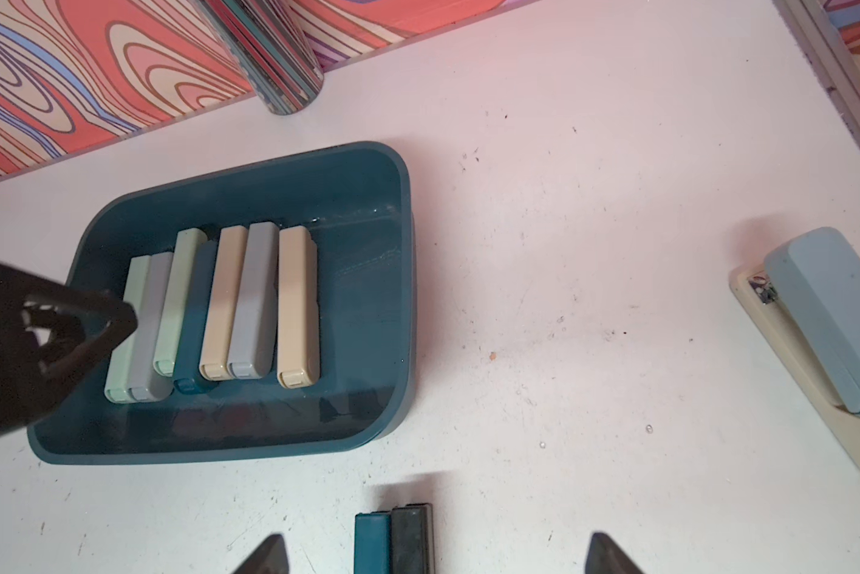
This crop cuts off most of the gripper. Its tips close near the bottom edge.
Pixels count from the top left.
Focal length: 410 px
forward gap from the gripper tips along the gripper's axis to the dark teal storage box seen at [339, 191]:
0.357m
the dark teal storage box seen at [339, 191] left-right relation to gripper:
left
